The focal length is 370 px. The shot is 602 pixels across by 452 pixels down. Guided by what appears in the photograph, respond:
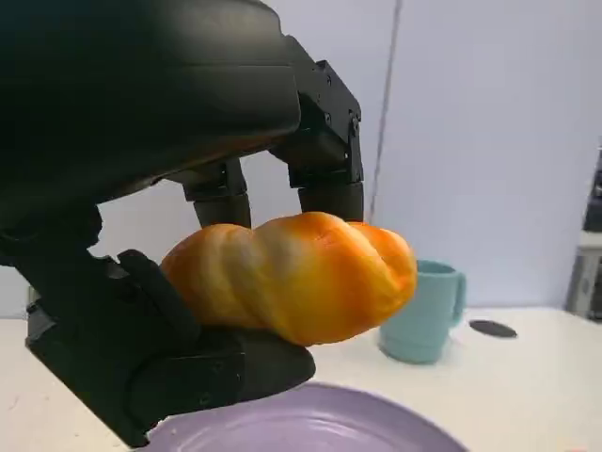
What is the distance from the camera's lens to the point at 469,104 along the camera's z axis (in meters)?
0.454

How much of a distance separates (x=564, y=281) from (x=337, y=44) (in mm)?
461

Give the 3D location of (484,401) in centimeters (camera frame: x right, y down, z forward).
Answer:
(14.3, 14.0, 29.3)

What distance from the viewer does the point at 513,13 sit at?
43.8cm

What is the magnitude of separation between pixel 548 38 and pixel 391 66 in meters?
0.206

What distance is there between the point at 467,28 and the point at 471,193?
0.652ft

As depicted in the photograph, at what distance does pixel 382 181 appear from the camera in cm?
45.8

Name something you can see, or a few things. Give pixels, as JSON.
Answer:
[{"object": "plate", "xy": [310, 428]}, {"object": "bread", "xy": [293, 277]}]

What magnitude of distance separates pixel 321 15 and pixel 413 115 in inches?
6.10

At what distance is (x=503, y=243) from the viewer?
504 millimetres

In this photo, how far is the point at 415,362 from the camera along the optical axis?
1.137 feet

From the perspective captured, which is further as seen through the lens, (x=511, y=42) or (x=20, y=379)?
(x=511, y=42)

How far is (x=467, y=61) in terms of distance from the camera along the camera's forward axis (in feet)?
1.452

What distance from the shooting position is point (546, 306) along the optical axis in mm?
539

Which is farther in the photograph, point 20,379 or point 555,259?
point 555,259

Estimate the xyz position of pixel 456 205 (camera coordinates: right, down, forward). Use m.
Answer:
(0.196, -0.028, 0.481)

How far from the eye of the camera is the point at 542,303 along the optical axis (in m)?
0.537
